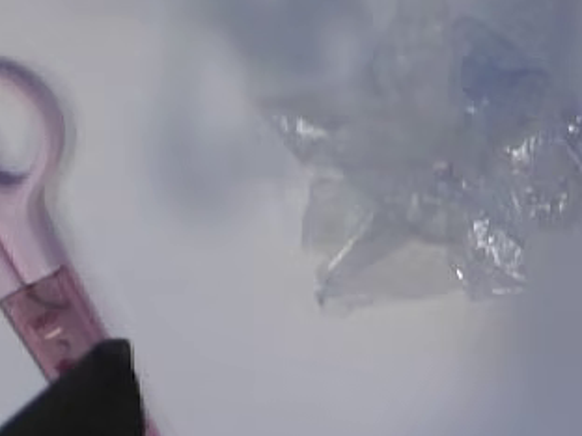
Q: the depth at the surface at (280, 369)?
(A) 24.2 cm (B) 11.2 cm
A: A
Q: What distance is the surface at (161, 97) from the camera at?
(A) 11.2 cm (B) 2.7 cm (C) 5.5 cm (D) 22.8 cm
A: D
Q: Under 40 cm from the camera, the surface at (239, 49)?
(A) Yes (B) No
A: A
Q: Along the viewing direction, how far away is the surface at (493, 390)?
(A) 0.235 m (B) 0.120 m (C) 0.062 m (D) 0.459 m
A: A
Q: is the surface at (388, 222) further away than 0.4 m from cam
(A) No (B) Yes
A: A
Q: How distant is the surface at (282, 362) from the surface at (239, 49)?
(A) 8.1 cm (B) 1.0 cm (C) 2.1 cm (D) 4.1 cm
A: A
